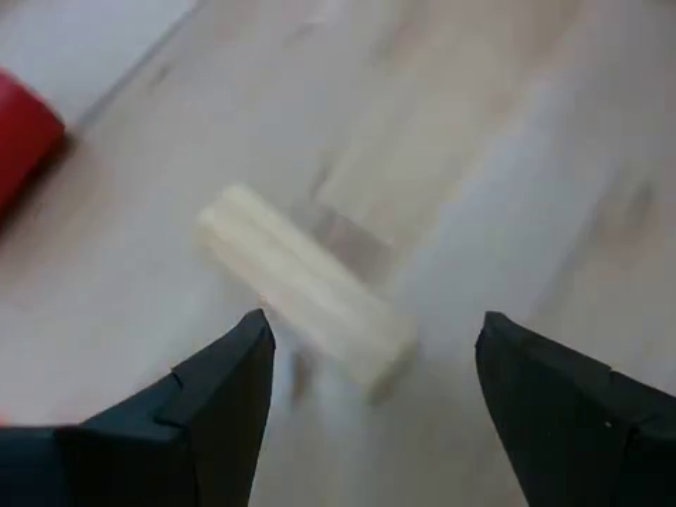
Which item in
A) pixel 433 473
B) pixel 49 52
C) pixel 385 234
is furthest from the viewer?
pixel 49 52

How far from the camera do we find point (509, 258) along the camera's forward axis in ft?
0.469

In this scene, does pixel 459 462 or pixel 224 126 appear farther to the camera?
pixel 224 126

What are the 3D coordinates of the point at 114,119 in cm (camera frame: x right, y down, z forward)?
(-8.1, -4.9, 16.4)

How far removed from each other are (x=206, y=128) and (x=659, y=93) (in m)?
0.161

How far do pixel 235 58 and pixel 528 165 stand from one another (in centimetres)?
11.3

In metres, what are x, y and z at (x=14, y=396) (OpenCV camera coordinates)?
(-0.096, 0.042, 0.132)

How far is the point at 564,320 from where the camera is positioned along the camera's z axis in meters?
0.136

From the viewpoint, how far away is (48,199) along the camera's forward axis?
0.153 metres

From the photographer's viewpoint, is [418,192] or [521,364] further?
[418,192]

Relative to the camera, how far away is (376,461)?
12.5 centimetres

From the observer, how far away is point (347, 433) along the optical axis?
0.417 ft

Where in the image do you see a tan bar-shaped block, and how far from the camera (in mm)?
(304, 289), 140 mm

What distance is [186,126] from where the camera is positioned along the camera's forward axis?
162mm

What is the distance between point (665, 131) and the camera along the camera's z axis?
0.157 m

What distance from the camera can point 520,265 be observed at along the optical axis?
14.2 cm

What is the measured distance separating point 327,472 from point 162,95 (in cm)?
14.0
